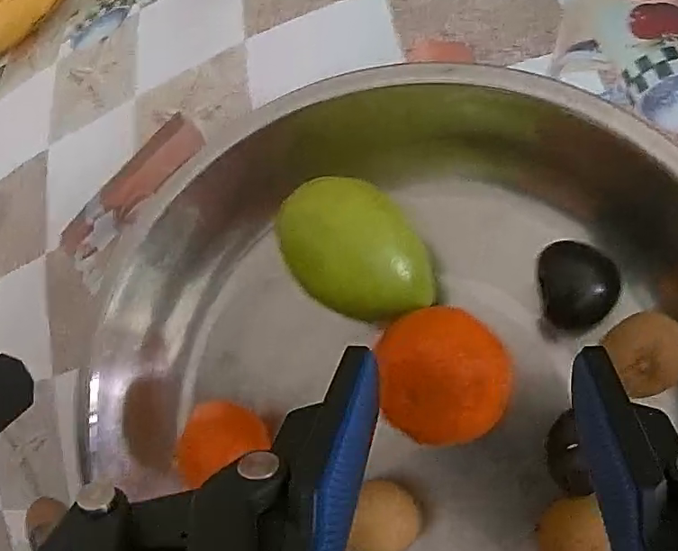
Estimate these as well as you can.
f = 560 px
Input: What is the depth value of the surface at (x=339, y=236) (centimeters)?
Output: 16.0 cm.
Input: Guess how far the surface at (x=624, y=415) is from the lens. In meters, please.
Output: 0.081 m.
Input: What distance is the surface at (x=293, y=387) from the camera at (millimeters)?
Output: 191 mm.
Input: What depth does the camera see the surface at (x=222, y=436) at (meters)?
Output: 0.165 m.
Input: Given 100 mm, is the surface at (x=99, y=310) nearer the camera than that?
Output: No.
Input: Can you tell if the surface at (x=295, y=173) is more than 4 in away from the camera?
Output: Yes.
